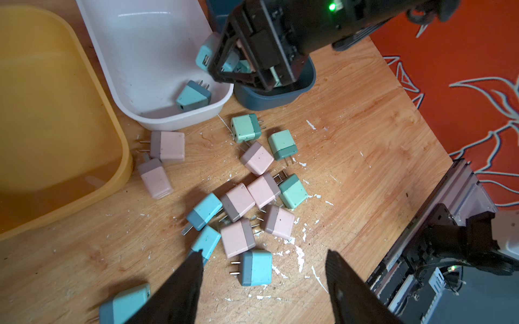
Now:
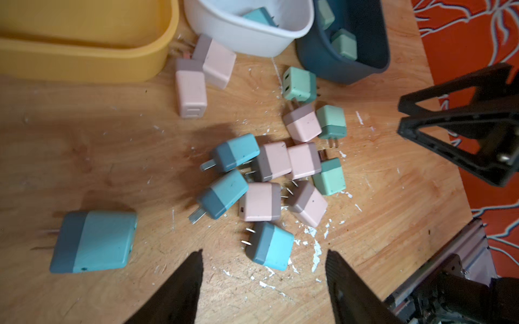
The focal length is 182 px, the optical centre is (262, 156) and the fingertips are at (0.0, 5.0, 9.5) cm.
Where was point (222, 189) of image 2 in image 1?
[200, 245]
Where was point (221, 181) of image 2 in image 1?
[197, 239]
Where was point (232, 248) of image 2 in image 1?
[227, 279]
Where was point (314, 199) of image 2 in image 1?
[281, 218]
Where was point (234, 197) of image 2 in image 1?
[211, 246]
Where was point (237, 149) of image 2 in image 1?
[202, 211]
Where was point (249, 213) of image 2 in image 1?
[229, 252]
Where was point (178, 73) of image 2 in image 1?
[142, 176]
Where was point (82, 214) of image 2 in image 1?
[109, 301]
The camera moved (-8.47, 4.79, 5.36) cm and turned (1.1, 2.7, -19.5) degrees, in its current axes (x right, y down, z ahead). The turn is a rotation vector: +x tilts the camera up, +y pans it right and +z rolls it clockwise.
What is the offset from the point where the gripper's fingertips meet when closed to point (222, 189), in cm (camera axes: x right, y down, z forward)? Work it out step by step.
Match in image 1: (200, 245)
Lens distortion: small
With the camera's turn undone = (200, 245) rotated by (-1.1, -2.7, 19.5) degrees = (162, 223)
Disparity in x = 162 - 222 = -60 px
Pixels from centre = 162 - 262 = -100 px
Depth = (focal length * move right - pixels from centre * move ahead) / disparity = (182 * (-8.47) - (-100) * 5.36) / (-60) = (-1541.54 - (-536)) / (-60) = -1005.54 / (-60) = 16.8 cm
Right of the camera: about -3.6 cm
Down from the camera: about 2.8 cm
Offset = (right, down, depth) - fingertips = (-3.6, 2.8, 16.8) - (0.0, 5.0, 9.5) = (-3.6, -2.2, 7.3) cm
Would the fingertips close on that exact spot? no
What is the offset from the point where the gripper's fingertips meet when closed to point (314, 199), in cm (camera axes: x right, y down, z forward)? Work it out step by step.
Match in image 1: (281, 218)
Lens distortion: small
With the camera's turn undone = (281, 218) rotated by (-1.1, -2.7, 19.5) degrees = (250, 223)
Disparity in x = 250 - 314 = -64 px
Pixels from centre = 250 - 262 = -12 px
Depth = (focal length * move right - pixels from centre * move ahead) / disparity = (182 * (-8.47) - (-12) * 5.36) / (-64) = (-1541.54 - (-64.32)) / (-64) = -1477.22 / (-64) = 23.1 cm
Right of the camera: about 6.7 cm
Down from the camera: about 5.1 cm
Offset = (right, down, depth) - fingertips = (6.7, 5.1, 23.1) - (0.0, 5.0, 9.5) = (6.7, 0.1, 13.6) cm
Would the fingertips close on that exact spot? no
